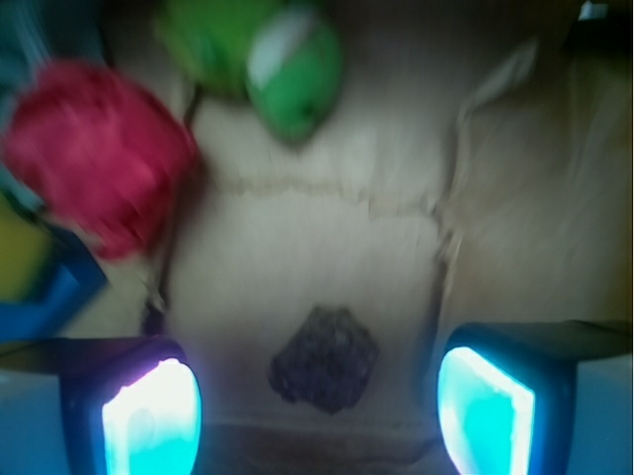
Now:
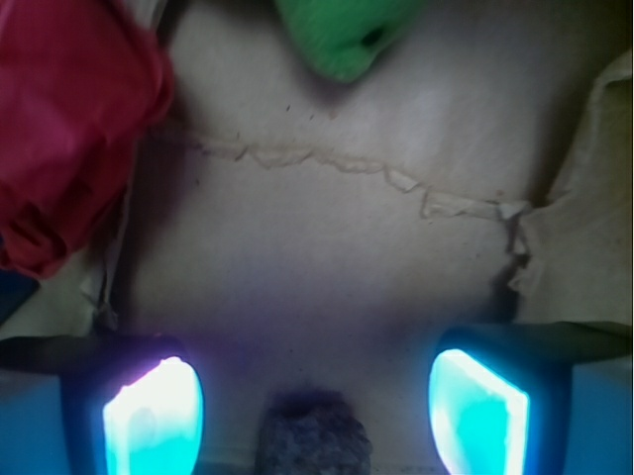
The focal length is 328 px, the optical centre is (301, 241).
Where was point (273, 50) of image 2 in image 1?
[257, 124]
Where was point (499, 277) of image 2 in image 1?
[437, 256]
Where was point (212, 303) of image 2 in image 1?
[230, 295]
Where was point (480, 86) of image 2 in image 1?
[396, 127]
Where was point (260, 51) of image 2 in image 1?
[248, 126]
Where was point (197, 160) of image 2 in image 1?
[214, 197]
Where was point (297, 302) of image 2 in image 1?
[290, 289]
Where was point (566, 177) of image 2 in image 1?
[458, 174]
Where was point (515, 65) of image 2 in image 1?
[419, 109]
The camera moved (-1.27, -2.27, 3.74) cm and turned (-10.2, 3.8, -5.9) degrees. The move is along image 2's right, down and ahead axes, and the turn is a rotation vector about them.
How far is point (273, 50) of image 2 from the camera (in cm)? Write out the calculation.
Same point in image 1: (257, 124)
Lens distortion: small
Corrected for the turn = (257, 124) rotated by (10.2, -3.8, 5.9) degrees = (246, 46)
Parallax in x = 246 - 273 = -27 px
Pixels from centre = 246 - 301 = -55 px
Depth = (focal length * move right - pixels from centre * move ahead) / parallax = (328 * (-1.27) - (-55) * 3.74) / (-27) = (-416.56 - (-205.7)) / (-27) = -210.86 / (-27) = 7.8 cm
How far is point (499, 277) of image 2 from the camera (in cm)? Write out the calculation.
Same point in image 1: (437, 256)
Lens distortion: small
Corrected for the turn = (437, 256) rotated by (10.2, -3.8, 5.9) degrees = (413, 210)
Parallax in x = 413 - 499 = -86 px
Pixels from centre = 413 - 301 = 112 px
Depth = (focal length * move right - pixels from centre * move ahead) / parallax = (328 * (-1.27) - 112 * 3.74) / (-86) = (-416.56 - 418.88) / (-86) = -835.44 / (-86) = 9.7 cm
